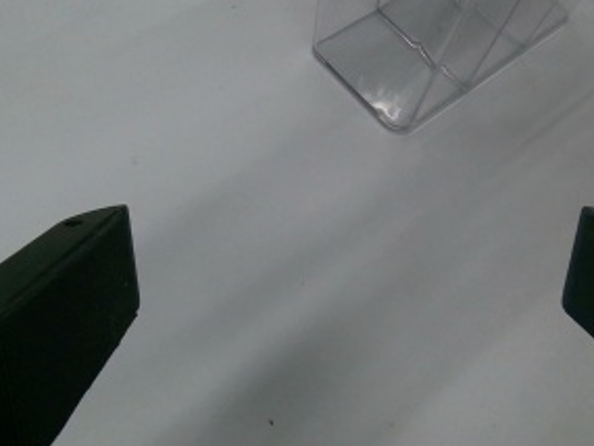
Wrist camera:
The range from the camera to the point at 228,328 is 0.15m.
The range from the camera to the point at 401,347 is 0.15m.
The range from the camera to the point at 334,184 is 0.18m.
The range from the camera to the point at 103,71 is 0.19m.
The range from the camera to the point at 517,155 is 0.19m.
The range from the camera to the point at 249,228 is 0.17m.
